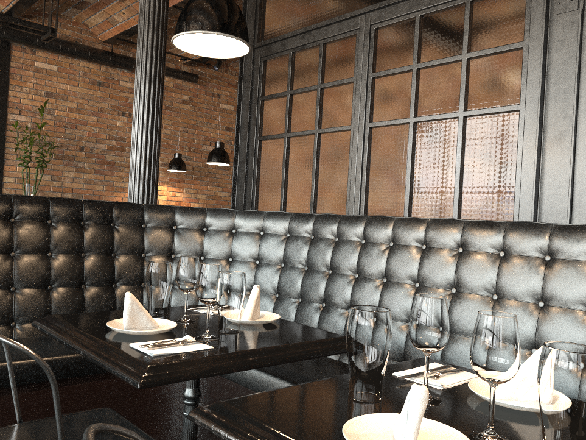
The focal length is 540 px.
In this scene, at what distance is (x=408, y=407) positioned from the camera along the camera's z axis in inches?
36.5

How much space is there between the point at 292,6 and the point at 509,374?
3.43 meters

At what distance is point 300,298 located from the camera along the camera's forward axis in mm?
2920

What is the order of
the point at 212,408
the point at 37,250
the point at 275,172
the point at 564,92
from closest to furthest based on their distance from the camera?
1. the point at 212,408
2. the point at 564,92
3. the point at 37,250
4. the point at 275,172

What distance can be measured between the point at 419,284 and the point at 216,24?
1.38 meters

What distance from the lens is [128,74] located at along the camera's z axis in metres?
7.77

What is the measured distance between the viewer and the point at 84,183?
7.43 m

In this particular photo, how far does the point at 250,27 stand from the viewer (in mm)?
4234

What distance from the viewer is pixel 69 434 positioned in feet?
5.44

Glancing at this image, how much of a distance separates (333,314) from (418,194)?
852mm

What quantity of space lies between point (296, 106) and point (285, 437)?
3048mm

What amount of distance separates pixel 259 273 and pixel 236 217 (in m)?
0.38

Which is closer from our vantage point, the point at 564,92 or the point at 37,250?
the point at 564,92

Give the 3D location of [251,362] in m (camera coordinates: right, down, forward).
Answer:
(-0.12, 0.42, 1.59)

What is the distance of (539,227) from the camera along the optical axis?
6.80ft

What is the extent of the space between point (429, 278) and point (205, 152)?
22.3ft

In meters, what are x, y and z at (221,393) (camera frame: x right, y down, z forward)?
(-0.34, 0.83, 2.58)

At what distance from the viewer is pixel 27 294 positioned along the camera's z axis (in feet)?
8.91

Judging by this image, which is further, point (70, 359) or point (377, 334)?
point (70, 359)

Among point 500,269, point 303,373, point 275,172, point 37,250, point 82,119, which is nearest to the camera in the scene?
point 500,269

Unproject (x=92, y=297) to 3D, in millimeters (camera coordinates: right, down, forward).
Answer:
(-1094, 419, 2933)

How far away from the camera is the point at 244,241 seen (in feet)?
10.5

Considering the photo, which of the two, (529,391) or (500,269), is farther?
(500,269)
